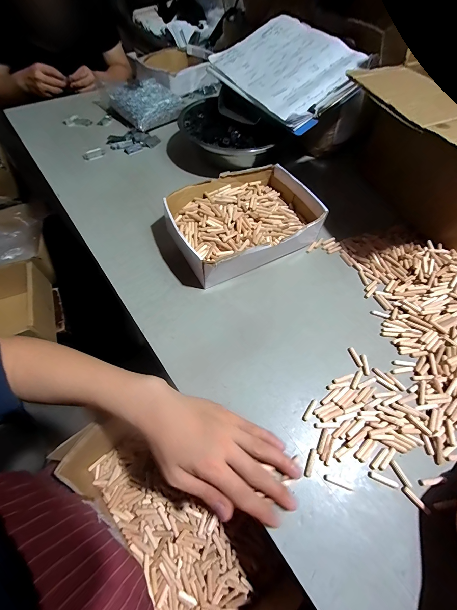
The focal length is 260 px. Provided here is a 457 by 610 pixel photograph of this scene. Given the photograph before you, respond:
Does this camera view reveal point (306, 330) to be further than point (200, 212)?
No

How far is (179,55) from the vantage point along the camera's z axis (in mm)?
823

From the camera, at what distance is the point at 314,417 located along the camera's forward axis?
32.1 centimetres

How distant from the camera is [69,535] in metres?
0.203

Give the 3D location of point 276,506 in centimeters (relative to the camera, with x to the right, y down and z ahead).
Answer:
(5.1, 21.1, 27.3)

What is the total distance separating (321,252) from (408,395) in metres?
0.258

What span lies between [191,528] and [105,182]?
642 millimetres

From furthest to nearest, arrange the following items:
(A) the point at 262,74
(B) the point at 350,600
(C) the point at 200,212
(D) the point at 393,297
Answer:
(A) the point at 262,74 → (C) the point at 200,212 → (D) the point at 393,297 → (B) the point at 350,600

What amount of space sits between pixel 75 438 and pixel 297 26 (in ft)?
2.865

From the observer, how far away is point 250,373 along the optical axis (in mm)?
347

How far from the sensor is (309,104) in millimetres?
492

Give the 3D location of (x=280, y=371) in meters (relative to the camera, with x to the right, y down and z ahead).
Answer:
(0.070, 0.089, 0.351)

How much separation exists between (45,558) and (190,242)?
390mm

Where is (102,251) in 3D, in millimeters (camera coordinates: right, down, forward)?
(-217, -91, 448)

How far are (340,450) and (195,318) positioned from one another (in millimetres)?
248

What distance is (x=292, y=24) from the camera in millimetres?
564

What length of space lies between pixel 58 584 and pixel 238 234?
0.427 m

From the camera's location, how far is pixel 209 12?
1.096m

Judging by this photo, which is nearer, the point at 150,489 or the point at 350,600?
the point at 350,600

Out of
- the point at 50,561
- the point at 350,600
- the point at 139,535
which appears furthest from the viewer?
the point at 139,535

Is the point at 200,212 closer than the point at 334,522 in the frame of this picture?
No

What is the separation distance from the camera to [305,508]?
274 millimetres

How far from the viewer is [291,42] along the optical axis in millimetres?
550
